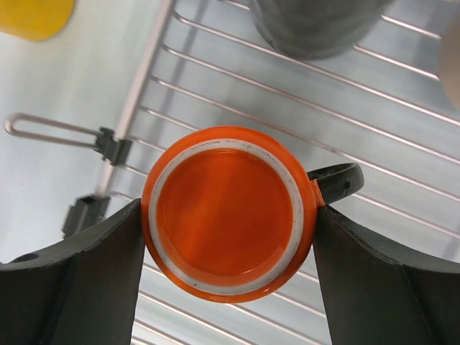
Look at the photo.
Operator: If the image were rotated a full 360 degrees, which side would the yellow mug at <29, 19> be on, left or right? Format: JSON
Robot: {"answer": "left"}
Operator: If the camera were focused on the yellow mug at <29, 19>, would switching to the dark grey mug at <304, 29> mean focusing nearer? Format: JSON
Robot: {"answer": "yes"}
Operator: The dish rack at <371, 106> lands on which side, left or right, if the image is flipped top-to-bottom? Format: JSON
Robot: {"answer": "right"}
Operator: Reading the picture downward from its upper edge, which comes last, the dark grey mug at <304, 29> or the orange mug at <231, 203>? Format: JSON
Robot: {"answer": "the orange mug"}
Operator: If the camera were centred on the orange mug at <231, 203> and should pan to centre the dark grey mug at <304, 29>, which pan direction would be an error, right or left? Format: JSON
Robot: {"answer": "left"}
